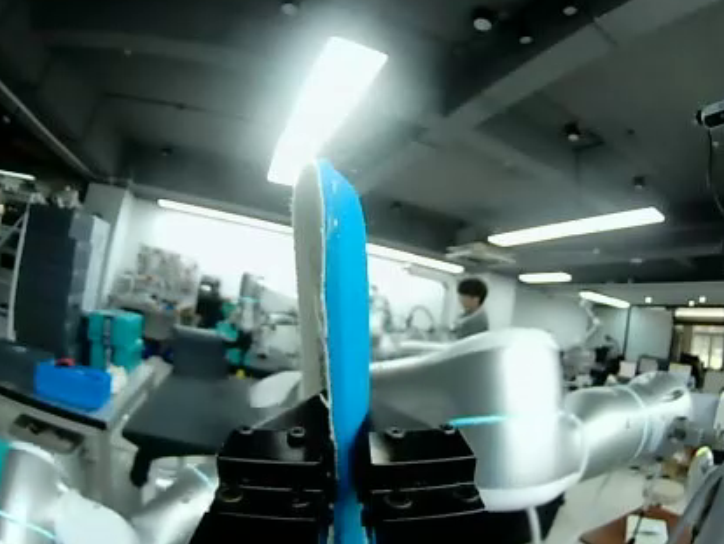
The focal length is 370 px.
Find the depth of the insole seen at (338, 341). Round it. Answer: Somewhere near 0.1 m.
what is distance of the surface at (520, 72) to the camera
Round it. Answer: Somewhere near 1.8 m.
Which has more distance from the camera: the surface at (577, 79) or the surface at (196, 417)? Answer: I'd go with the surface at (577, 79).
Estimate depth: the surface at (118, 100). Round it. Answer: Depth: 3.3 m.
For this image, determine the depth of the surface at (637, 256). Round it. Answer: That's 4.8 m.
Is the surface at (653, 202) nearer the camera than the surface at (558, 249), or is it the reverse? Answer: Going with the surface at (653, 202).
